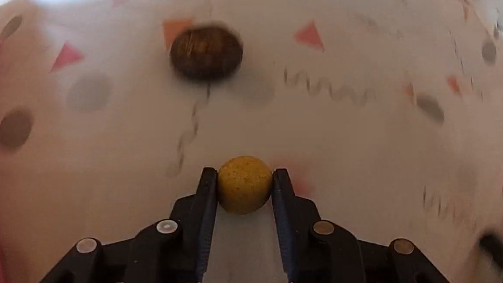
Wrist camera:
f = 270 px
Do you know how wide the dark brown round fruit at [206, 51] is, in meters?
=> 0.044
which of the small yellow fruit at [244, 190] and the dark brown round fruit at [206, 51] does the camera see from farther away
=> dark brown round fruit
